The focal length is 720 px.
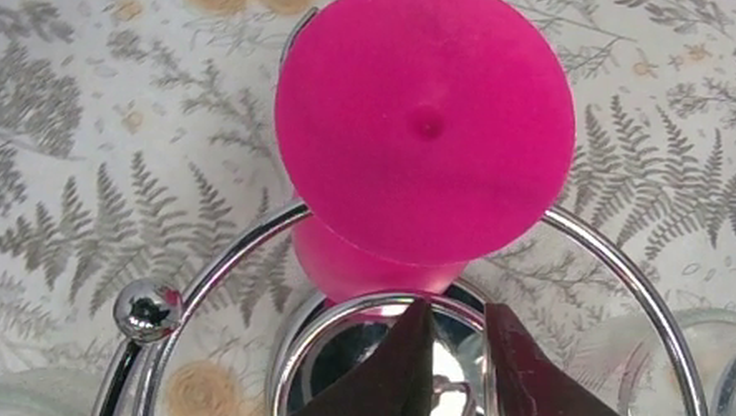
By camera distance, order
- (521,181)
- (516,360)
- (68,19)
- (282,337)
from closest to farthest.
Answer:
(516,360), (521,181), (282,337), (68,19)

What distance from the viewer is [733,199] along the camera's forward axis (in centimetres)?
43.2

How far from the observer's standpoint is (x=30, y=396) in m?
0.394

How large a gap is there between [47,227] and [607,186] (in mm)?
320

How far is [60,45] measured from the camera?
1.404 feet

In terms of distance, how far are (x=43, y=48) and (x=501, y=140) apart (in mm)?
333

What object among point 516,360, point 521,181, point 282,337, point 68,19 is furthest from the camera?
point 68,19

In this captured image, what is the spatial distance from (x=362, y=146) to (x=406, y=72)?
0.87 inches

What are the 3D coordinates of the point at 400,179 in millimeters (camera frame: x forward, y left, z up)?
(178, -8, 7)

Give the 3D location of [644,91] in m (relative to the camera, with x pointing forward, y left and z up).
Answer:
(0.442, -0.177, 0.075)

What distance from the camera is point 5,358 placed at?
397 millimetres

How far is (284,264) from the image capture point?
1.353 feet

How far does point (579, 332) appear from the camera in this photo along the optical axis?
1.354 feet

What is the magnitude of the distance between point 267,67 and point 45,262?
0.528ft

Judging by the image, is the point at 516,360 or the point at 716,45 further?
the point at 716,45

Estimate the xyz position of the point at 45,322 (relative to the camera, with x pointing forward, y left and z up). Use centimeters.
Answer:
(40.1, 16.8, -6.1)

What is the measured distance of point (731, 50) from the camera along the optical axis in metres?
0.451

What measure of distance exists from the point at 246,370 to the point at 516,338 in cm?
30.5

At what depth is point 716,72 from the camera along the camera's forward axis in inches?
17.62

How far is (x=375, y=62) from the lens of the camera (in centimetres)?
18.2

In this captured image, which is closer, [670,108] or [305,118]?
[305,118]

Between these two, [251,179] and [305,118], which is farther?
[251,179]
